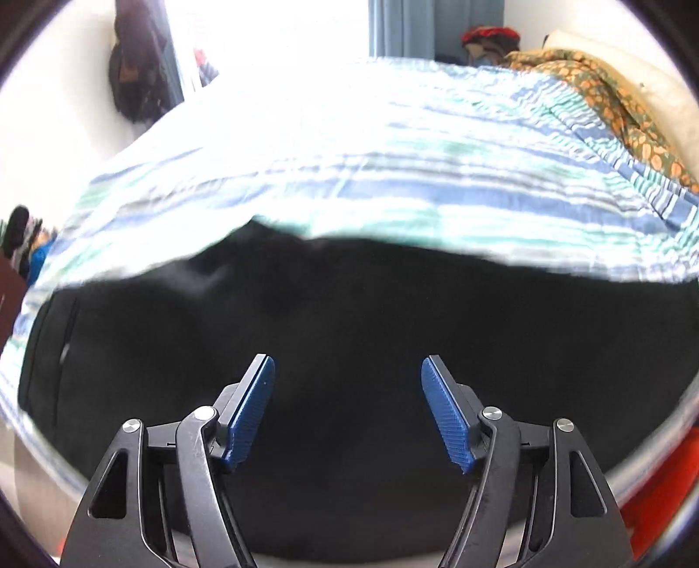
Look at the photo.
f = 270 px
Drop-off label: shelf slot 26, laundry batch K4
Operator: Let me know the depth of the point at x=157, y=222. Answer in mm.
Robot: Maybe 290 mm.
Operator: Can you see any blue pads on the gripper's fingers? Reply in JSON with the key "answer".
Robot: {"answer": "yes"}
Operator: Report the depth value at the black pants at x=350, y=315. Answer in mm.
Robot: Depth: 173 mm.
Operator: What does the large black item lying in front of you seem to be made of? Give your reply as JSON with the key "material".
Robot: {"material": "fabric"}
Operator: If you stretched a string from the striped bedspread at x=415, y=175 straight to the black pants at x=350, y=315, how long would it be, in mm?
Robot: Looks like 227 mm.
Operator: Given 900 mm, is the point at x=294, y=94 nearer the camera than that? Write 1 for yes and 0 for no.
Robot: 1
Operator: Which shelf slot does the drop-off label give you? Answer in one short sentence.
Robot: The label gives shelf slot 26.
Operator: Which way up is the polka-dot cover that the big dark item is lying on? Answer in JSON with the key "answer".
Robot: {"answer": "The cover isn't polka-dot; it has stripes, and the dark item is lying on top of it."}
